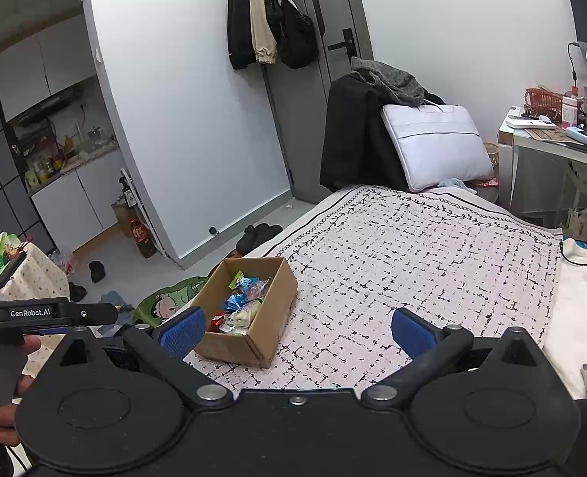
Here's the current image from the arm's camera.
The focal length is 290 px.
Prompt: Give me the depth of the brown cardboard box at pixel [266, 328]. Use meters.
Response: 0.459 m

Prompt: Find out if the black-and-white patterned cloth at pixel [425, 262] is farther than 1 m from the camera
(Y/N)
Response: N

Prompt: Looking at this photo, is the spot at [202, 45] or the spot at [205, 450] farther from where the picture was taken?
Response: the spot at [202, 45]

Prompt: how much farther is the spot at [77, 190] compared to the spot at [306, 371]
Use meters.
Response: 1.523 m

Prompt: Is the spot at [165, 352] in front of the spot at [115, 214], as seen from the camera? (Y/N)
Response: Y

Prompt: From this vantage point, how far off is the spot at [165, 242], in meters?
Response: 1.593 m

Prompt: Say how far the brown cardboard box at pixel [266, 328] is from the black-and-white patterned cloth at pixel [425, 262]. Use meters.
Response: 0.351 m

